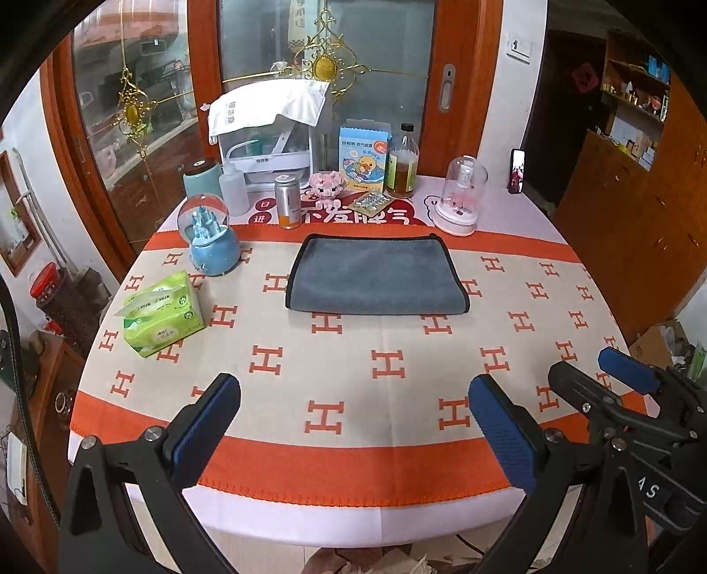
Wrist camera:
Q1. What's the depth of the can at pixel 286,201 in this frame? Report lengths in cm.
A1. 51.6 cm, roughly.

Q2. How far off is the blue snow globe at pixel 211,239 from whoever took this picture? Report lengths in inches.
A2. Approximately 16.7 in.

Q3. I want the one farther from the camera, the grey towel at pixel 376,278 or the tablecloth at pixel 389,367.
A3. Farther: the grey towel

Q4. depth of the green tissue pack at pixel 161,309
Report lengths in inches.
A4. It's 13.4 in away.

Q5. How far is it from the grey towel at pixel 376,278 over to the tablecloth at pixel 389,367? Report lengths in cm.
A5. Just about 15.8 cm.

